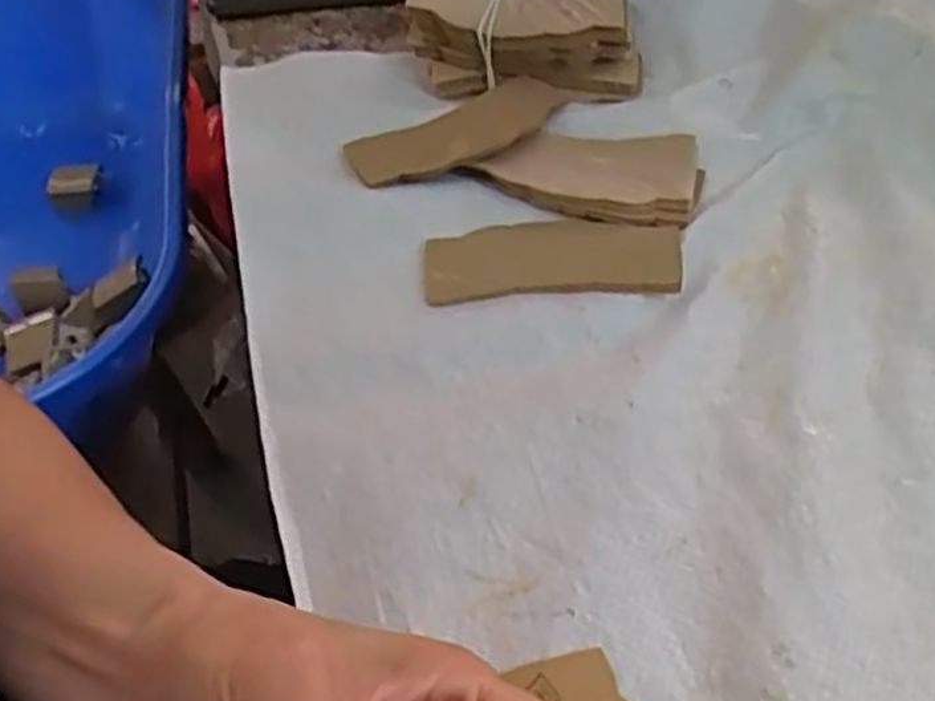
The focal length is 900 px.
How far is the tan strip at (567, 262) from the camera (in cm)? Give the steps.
Edge pixels: (420, 267), (681, 253)
Physical span: about 11.6 cm
Span in the image = sqrt((681 - 420)^2 + (267 - 253)^2) = 261 px
Distance from the camera = focal length * physical span / span in the image = 900 * 11.6 / 261 = 40.0 cm
